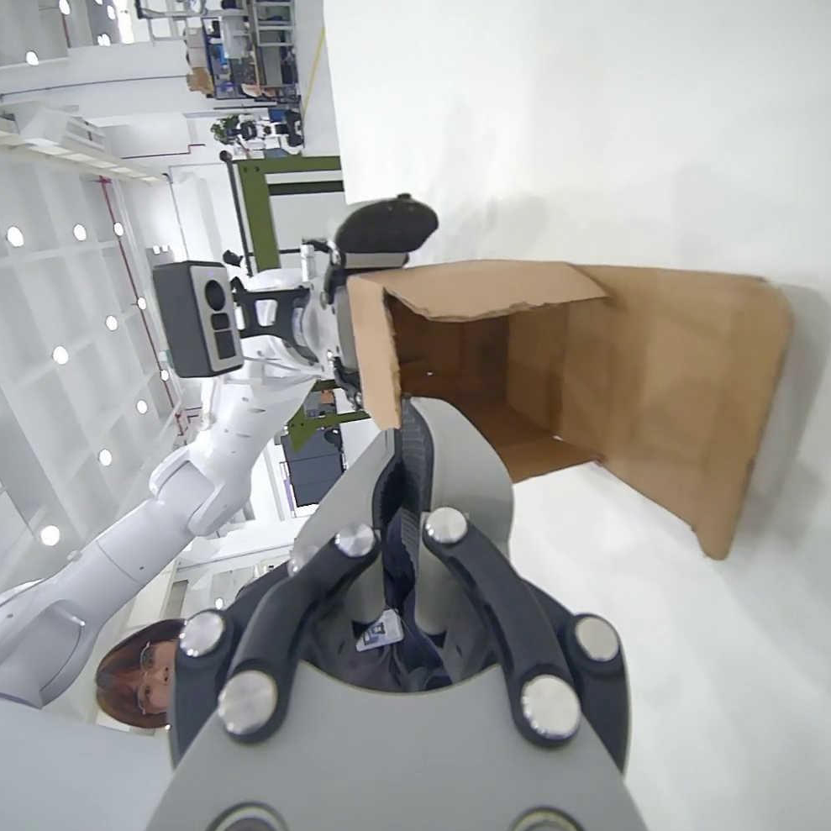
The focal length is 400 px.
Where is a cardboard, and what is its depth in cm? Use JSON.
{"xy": [650, 374], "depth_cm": 13.0}
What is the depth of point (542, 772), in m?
0.05
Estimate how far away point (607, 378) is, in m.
0.15
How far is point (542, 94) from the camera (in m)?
0.15
